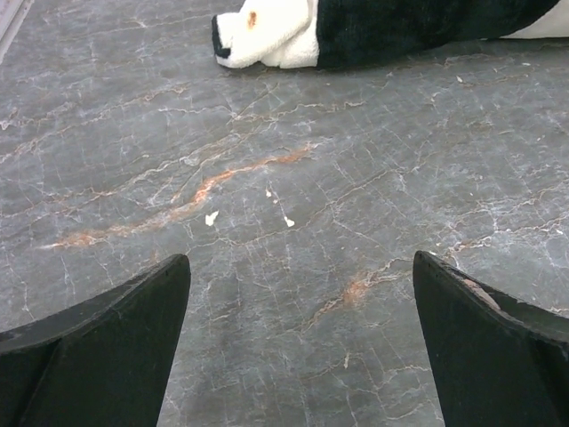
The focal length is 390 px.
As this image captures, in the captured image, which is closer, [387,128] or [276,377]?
[276,377]

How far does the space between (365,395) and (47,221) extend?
21.0 cm

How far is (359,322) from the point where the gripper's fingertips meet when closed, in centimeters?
7.1

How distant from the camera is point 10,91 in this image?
303 millimetres

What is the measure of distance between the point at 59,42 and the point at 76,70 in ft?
0.143

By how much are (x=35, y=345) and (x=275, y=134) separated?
21.4cm

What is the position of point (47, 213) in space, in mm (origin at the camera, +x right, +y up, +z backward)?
(-147, 0, -245)

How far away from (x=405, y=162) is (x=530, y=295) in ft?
0.351

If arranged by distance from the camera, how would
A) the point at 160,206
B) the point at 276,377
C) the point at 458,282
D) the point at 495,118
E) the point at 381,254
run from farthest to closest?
1. the point at 495,118
2. the point at 160,206
3. the point at 381,254
4. the point at 276,377
5. the point at 458,282

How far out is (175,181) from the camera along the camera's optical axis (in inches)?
9.93

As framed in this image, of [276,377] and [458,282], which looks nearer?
[458,282]

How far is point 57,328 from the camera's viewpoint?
8.4 cm

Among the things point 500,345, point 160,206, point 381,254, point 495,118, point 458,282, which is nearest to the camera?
point 500,345

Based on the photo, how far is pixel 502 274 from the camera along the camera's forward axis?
0.680ft

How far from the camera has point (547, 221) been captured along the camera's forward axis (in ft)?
0.729

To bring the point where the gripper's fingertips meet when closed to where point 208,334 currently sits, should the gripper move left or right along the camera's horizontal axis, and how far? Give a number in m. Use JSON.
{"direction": "left", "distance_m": 0.046}

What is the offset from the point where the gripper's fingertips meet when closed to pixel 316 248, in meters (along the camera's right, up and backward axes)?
(0.013, -0.001, -0.073)

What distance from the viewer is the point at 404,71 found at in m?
0.293

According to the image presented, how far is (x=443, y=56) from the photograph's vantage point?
300mm

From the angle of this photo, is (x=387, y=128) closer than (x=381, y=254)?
No

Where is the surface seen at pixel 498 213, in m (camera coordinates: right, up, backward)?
(0.131, 0.000, -0.227)

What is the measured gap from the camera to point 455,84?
0.283 metres

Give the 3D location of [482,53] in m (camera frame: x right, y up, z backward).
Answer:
(0.159, 0.129, -0.299)

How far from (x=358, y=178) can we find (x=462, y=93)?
11.3 cm

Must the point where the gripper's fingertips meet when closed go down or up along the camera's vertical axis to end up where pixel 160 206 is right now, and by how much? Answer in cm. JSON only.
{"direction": "up", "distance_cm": 2.3}

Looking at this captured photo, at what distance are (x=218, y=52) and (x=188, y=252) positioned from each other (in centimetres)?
16.3

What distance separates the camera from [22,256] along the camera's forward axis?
0.231m
